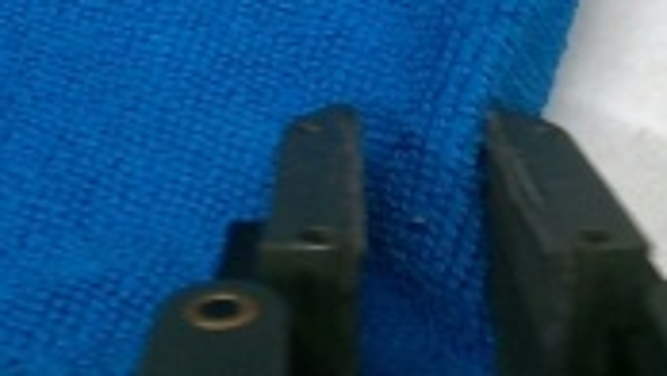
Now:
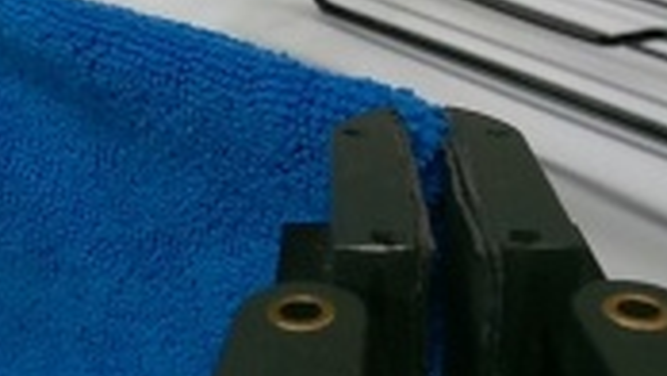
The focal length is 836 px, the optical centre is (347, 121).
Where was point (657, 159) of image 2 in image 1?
out of view
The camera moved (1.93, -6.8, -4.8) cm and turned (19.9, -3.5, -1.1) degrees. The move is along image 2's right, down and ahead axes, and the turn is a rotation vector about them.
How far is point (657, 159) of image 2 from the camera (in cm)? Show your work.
Same point in image 1: out of view, so can't triangulate
Depth by eye ≈ 23.4 cm
